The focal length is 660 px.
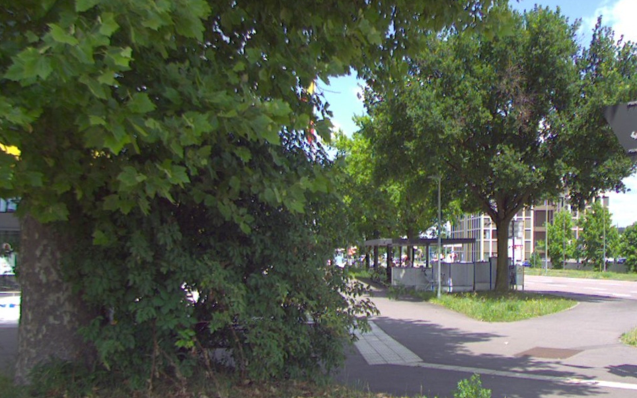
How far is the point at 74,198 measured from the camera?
5222 millimetres

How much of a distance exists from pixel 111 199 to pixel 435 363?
6588 millimetres

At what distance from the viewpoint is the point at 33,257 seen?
5910 mm

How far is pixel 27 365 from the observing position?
19.0ft

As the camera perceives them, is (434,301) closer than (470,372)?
No

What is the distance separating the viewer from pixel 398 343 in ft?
41.2

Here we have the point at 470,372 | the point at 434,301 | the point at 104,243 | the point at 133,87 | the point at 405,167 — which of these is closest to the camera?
the point at 133,87

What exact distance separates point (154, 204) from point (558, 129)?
713 inches

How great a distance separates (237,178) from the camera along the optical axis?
5.37 m

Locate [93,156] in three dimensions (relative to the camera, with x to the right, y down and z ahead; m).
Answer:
(-1.81, -0.32, 5.48)

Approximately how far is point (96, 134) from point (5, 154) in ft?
2.33

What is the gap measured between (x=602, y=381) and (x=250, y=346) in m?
5.04

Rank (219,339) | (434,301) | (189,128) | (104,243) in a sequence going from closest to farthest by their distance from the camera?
(189,128) → (104,243) → (219,339) → (434,301)

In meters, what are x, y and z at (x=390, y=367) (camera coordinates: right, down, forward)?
(1.11, 2.50, 9.81)

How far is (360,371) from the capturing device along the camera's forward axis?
974cm

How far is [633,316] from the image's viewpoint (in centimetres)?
1709

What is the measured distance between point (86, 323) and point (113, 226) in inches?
41.0

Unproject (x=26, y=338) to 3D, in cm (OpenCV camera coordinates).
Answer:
(-257, 119, 586)

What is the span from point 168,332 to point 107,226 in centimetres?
105

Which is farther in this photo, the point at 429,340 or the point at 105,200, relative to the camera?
the point at 429,340

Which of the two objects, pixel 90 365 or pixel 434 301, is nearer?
pixel 90 365

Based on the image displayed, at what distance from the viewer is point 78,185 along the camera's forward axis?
4.77 m

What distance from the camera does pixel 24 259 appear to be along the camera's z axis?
5.87 metres
